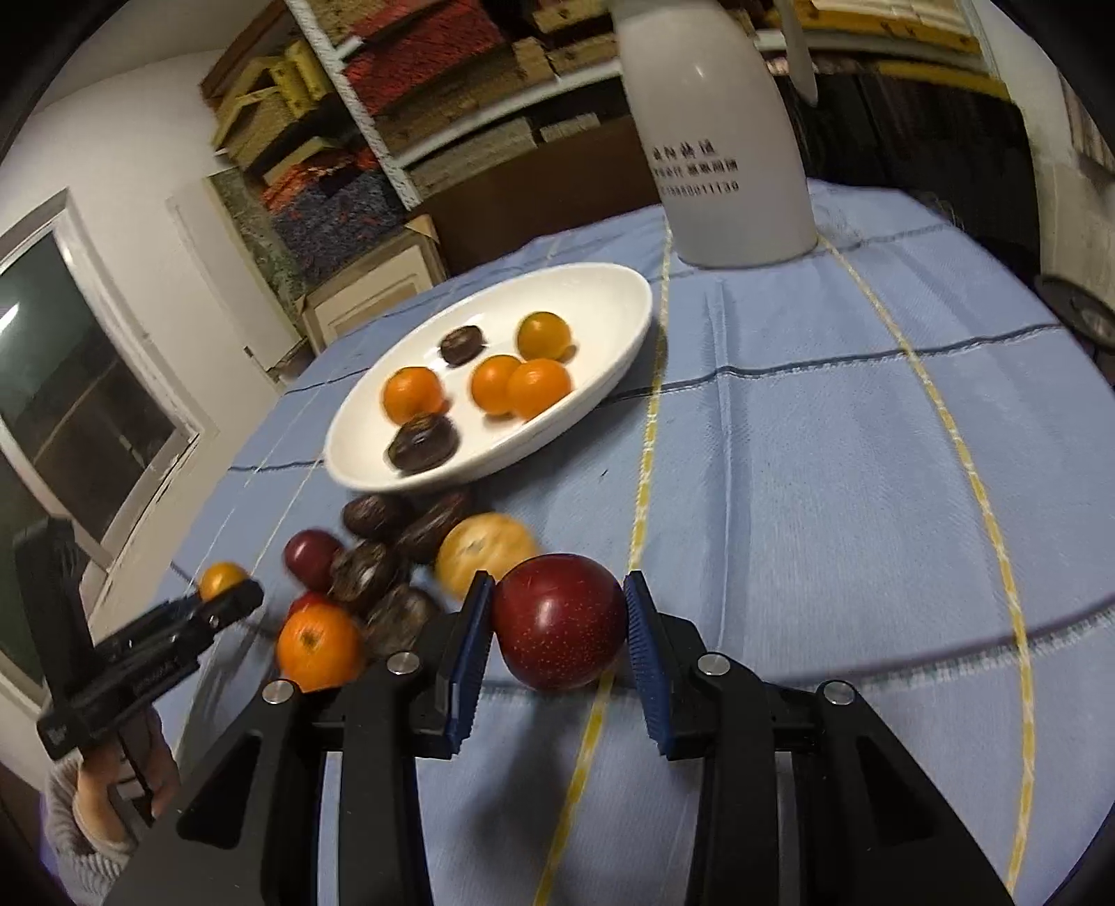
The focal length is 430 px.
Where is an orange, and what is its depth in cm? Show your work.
Position in the image: (540, 382)
Endpoints: (510, 402), (564, 366)
Apparent span = √((564 − 510)² + (402 − 366)²) = 65 px
Actual span ≈ 3.4 cm
Distance = focal length × actual span ÷ apparent span = 430 × 3.4 ÷ 65 = 22.5 cm
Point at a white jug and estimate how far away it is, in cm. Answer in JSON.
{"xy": [741, 178], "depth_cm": 24.5}
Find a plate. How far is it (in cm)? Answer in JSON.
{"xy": [601, 303], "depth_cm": 30.6}
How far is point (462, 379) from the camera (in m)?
0.326
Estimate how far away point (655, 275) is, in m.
0.349
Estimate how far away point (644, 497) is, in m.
0.187
